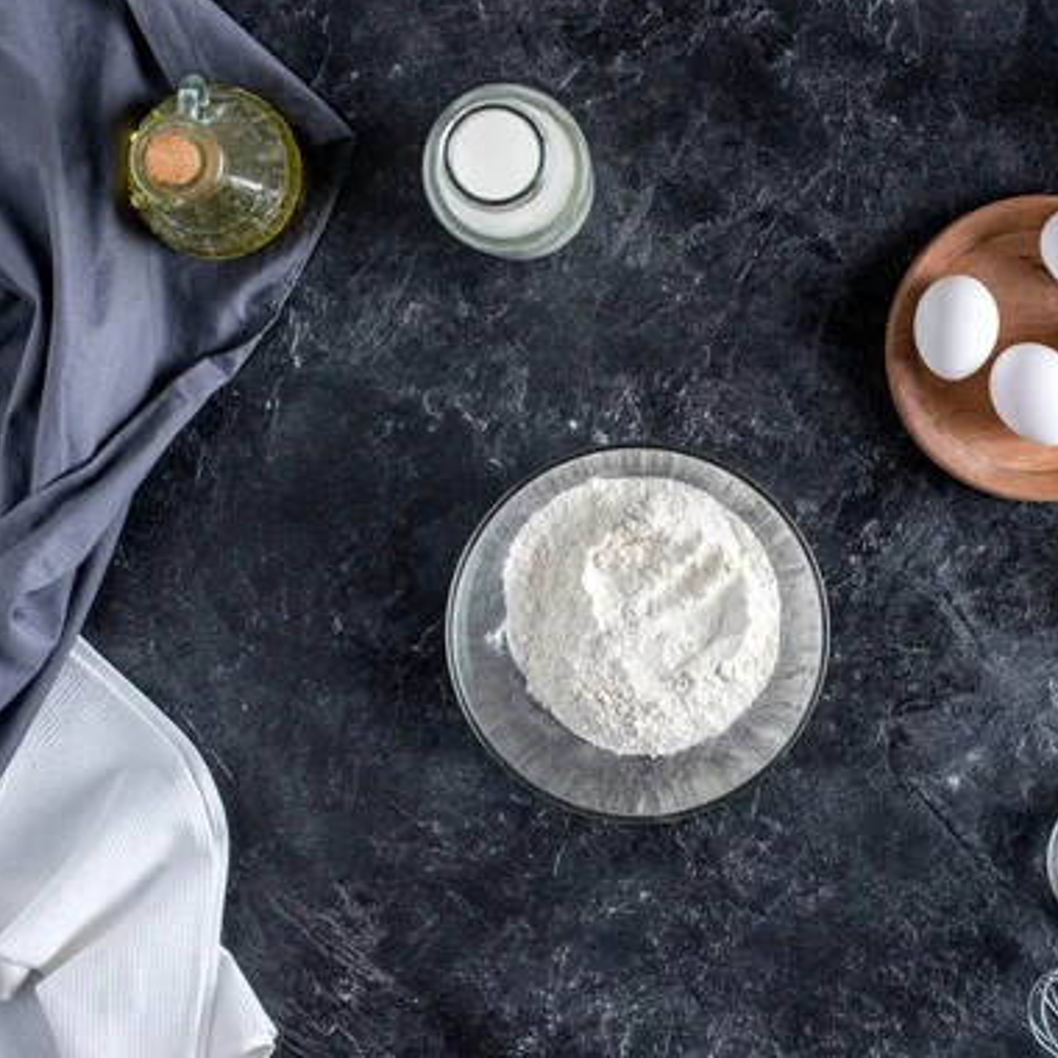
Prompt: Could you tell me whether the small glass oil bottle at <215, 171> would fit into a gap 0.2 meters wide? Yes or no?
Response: yes

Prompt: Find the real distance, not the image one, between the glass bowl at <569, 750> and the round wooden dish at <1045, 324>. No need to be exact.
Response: approx. 0.3 meters

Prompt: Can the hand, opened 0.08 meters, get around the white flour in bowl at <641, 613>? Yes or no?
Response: no

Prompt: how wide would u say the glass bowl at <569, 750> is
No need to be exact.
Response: approx. 0.2 meters

